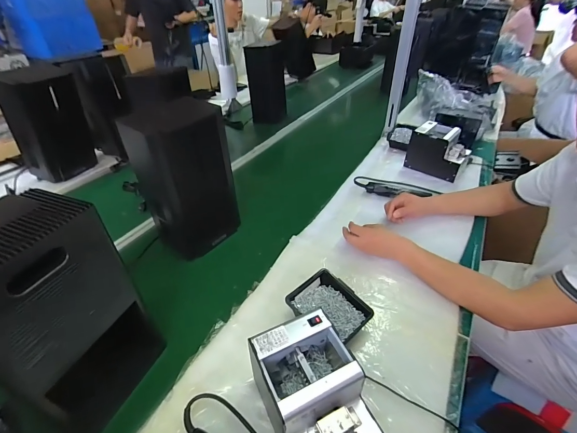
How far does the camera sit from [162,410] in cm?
50.2

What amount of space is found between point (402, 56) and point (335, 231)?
88.5cm

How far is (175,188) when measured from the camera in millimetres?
680

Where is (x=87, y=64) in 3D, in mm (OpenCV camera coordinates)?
(-728, -553, 1115)

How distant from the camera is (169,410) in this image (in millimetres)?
501

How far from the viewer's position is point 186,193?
70.6 centimetres

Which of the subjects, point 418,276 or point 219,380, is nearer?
point 219,380

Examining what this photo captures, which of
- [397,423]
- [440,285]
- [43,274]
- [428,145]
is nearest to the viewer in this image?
[43,274]

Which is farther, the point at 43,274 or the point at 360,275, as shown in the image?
the point at 360,275

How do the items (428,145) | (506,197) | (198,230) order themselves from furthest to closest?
(428,145), (506,197), (198,230)

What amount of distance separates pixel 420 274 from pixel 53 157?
1258 mm

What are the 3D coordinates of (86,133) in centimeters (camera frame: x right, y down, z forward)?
(-76.8, -31.7, 117.0)

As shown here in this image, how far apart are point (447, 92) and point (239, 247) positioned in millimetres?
1169

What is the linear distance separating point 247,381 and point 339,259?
1.161 feet

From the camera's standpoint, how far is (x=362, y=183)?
100.5 cm

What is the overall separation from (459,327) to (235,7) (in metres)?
2.29

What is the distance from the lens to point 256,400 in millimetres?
514

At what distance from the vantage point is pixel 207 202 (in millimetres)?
770

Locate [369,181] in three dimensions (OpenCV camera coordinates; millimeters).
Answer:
(263, -112, 996)

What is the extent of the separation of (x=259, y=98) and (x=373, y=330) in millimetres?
1303

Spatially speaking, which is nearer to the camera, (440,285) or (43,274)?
(43,274)

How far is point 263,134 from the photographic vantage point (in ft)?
5.54

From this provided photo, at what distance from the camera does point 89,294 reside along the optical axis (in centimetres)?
42.2
